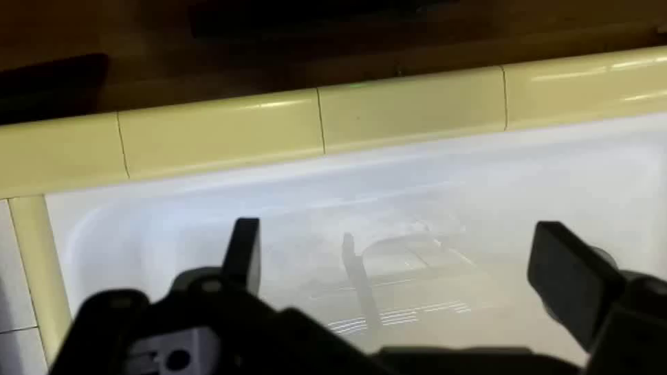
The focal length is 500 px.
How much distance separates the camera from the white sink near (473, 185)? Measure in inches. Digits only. 24.5
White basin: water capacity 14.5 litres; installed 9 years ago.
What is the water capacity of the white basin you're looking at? 14.5 litres
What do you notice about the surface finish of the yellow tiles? The yellow tiles are smooth and glossy, with thin dark lines between them.
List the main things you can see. White basin, yellow edge tiles, white tiles, dark brown surface, black gripper
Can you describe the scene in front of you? I'm looking down at a white sink or basin with rounded inner corners, edged by pale yellow tiles. Reflections show on its surface, and a dark brown area lies beyond the tiles. The black jaws of my gripper are at the bottom of the view.
